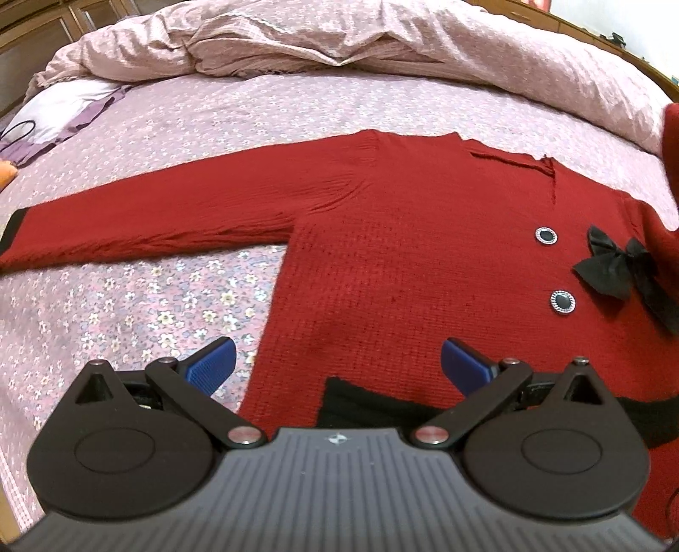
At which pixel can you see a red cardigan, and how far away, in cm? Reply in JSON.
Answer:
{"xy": [403, 271], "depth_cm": 21.3}

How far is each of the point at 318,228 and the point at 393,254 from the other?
0.06 m

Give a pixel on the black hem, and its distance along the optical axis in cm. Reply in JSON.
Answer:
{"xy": [364, 403], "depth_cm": 15.8}

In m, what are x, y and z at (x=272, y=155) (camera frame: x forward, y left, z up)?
(0.300, 0.067, 0.111)

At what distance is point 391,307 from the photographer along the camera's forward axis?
19.6 cm

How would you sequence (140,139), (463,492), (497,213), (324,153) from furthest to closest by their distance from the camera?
(140,139), (324,153), (497,213), (463,492)

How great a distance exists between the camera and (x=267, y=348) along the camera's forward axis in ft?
0.57

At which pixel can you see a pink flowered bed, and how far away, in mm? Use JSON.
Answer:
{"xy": [127, 306], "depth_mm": 192}

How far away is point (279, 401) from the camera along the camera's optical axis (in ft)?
0.52

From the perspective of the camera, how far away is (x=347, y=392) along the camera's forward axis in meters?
0.16

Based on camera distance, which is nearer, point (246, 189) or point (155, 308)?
point (155, 308)

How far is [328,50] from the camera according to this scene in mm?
495

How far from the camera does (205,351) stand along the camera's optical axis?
11.3cm

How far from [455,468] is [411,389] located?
0.396 feet

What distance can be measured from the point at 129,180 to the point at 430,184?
30.8 cm

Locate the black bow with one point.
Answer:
(615, 271)

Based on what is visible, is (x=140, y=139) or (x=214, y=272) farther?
(x=140, y=139)

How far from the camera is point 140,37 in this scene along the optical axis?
0.46 m

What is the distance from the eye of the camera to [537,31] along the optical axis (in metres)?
0.46

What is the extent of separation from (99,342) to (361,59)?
0.59m

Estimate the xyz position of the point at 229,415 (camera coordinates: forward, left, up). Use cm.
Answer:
(6.6, 2.6, -3.5)
